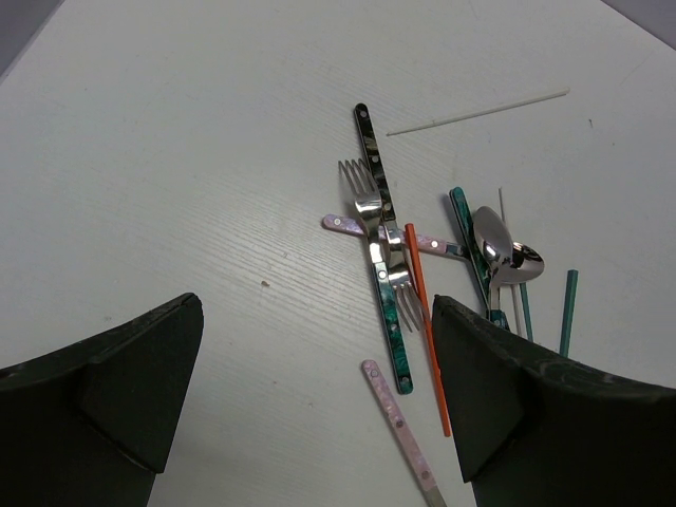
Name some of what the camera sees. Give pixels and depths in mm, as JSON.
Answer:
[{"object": "thin white stick", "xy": [475, 113], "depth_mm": 422}, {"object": "pink handle", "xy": [396, 423], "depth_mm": 341}, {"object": "teal stick", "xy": [568, 306], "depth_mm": 409}]

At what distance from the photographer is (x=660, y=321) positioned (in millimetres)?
436

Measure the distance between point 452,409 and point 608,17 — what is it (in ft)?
1.921

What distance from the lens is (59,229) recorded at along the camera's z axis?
1.014 feet

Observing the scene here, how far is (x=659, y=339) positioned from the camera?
1.416ft

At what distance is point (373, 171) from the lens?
36.7 cm

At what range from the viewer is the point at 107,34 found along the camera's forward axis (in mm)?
342

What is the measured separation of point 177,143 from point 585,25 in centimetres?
48.6

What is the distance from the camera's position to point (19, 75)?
1.051 ft

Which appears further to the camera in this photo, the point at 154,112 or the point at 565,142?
the point at 565,142

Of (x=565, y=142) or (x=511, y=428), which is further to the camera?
(x=565, y=142)

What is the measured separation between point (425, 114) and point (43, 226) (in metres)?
0.344

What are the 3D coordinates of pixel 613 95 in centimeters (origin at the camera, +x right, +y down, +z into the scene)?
(32.9, -18.8, 47.7)

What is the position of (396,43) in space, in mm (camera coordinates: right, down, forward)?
(67, -214, 412)

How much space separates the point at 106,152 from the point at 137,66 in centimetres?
8.1

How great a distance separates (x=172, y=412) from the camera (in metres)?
0.124

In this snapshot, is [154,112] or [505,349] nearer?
[505,349]

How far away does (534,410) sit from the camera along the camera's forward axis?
74 mm
